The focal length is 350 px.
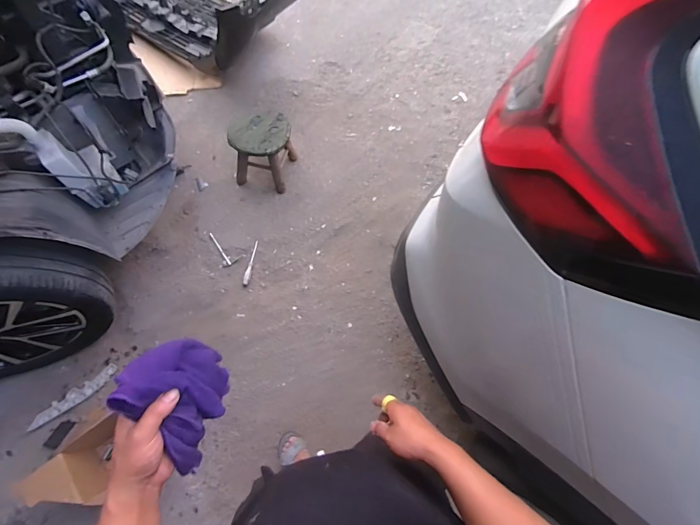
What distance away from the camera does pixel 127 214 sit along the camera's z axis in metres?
1.333

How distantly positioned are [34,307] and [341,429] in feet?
3.596

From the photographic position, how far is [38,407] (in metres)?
1.273

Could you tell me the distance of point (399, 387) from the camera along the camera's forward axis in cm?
140.6

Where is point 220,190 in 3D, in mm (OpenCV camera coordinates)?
(-667, -364, 1774)

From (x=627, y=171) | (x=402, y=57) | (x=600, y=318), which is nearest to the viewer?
(x=627, y=171)

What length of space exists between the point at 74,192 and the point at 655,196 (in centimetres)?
150.5

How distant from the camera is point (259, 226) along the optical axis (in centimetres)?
168.6

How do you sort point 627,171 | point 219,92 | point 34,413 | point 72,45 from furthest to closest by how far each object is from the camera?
point 219,92 > point 34,413 > point 72,45 > point 627,171

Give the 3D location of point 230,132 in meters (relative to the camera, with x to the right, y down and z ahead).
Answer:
(-0.540, -0.583, 1.571)

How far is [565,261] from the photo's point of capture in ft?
2.089

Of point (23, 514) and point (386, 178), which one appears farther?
point (386, 178)

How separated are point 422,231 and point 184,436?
64.5 centimetres

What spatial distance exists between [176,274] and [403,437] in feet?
4.585

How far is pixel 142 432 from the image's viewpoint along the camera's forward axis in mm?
369

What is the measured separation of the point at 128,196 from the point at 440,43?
6.993ft

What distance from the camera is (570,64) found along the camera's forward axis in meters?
0.390

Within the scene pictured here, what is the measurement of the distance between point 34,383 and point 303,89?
1960 millimetres

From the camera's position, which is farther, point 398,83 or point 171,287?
point 398,83

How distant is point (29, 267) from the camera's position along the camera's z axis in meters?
0.941

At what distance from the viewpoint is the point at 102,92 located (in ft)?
3.929

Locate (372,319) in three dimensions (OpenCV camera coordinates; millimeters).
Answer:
(92, 248, 1504)

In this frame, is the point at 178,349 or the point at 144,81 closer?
the point at 178,349
